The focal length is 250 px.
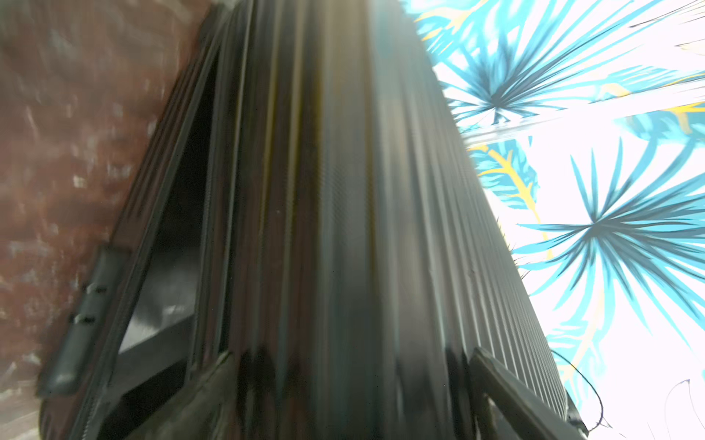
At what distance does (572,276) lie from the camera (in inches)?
23.25

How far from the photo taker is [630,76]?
0.492m

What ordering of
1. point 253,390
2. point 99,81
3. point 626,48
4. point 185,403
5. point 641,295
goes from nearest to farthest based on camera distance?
point 185,403 < point 253,390 < point 99,81 < point 626,48 < point 641,295

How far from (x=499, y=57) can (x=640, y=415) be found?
0.752 meters

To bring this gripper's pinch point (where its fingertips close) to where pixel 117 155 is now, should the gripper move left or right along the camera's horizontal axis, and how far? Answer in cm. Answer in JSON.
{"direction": "left", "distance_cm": 21.0}

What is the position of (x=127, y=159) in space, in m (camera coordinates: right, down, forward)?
(-0.206, -0.051, 0.226)

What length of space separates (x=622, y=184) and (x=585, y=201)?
7.1 cm

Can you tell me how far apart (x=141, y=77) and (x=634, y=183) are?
884 mm

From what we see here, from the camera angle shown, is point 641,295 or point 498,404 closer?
point 498,404

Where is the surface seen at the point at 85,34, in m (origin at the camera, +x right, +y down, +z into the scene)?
(-0.225, -0.145, 0.207)

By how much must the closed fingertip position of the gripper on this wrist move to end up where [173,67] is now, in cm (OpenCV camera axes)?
(-18.9, -20.1, 16.6)

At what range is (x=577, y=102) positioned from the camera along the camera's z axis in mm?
576

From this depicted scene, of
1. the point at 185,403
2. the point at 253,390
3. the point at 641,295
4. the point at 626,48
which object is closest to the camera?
the point at 185,403

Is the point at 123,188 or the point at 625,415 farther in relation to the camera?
the point at 625,415

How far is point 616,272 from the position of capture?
55.0 cm

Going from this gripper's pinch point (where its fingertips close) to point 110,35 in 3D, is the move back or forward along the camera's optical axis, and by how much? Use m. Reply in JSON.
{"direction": "forward", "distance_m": 0.125}

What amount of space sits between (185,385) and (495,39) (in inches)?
22.45

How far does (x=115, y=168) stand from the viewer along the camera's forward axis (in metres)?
0.219

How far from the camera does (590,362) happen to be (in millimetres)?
563

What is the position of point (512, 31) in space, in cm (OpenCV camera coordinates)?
(26.6, -29.1, 40.8)

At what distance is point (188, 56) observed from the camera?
0.273m

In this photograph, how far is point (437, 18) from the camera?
39.2 cm

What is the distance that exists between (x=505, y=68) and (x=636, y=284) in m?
0.520

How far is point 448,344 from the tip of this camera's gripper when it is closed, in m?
0.039

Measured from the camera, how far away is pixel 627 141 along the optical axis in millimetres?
553

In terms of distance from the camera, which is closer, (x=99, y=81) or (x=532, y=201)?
(x=99, y=81)

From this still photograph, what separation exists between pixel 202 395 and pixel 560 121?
843 millimetres
